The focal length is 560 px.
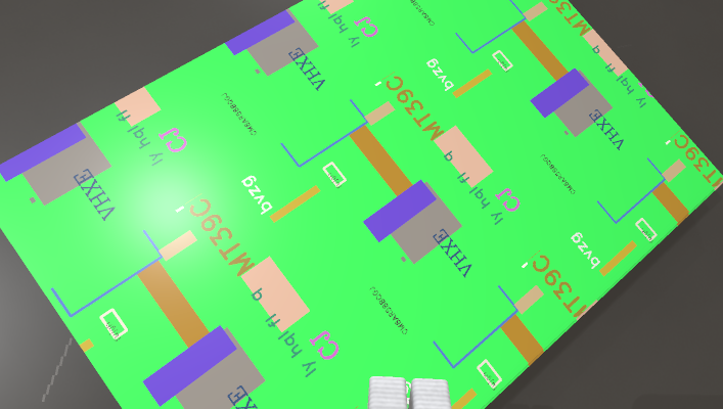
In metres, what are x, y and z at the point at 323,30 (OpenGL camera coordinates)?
(-0.014, 0.063, -0.202)

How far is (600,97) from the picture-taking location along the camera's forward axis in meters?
0.22

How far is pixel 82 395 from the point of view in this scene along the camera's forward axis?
17.2 cm

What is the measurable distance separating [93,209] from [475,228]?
12.1 centimetres

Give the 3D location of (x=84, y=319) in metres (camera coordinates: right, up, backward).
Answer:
(-0.079, -0.033, -0.159)

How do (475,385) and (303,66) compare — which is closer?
(475,385)

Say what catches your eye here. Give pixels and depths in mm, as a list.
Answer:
- book (350, 208): 185 mm

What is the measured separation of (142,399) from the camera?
0.16m

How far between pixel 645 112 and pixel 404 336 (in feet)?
0.43

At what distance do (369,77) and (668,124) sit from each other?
0.12 meters

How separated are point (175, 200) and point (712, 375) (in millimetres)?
206

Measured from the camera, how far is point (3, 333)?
0.17 metres

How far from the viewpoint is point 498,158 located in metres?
0.20

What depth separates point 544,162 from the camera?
8.04 inches

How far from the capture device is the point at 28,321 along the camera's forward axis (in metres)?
0.17

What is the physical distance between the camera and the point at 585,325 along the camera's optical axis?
0.21 m
